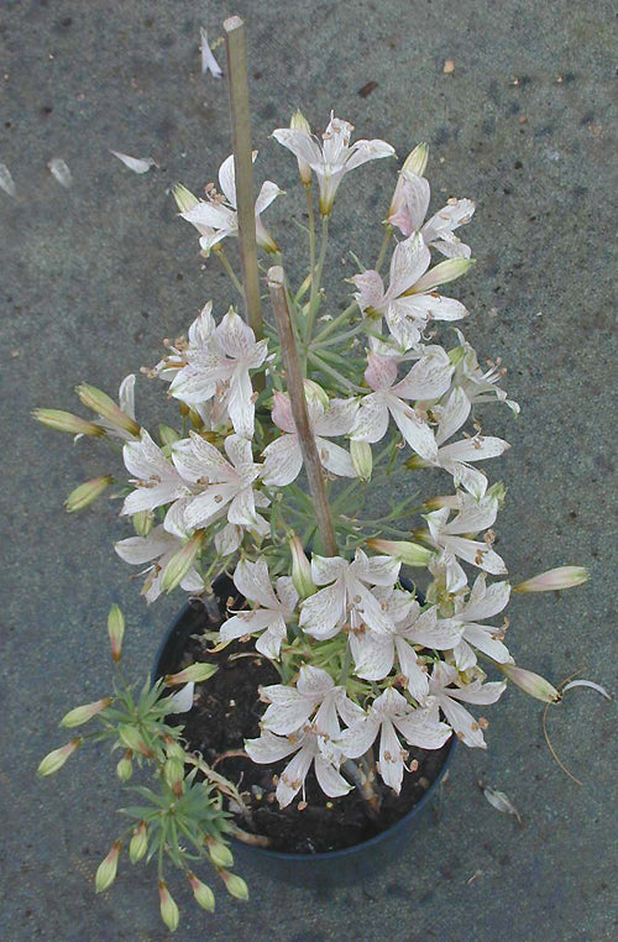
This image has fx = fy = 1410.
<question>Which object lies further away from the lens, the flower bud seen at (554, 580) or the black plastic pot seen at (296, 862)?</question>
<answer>black plastic pot</answer>
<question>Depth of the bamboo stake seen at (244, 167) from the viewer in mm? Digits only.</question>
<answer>651</answer>
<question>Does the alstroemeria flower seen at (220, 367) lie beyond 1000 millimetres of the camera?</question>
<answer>nope</answer>
